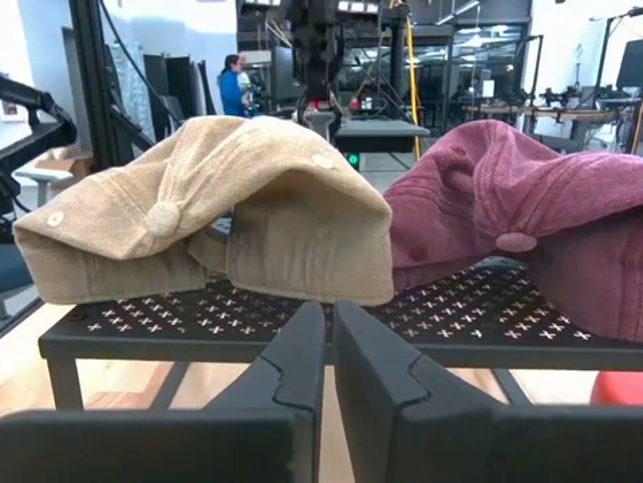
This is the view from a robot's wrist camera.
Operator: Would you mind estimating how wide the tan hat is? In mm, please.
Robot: 98 millimeters
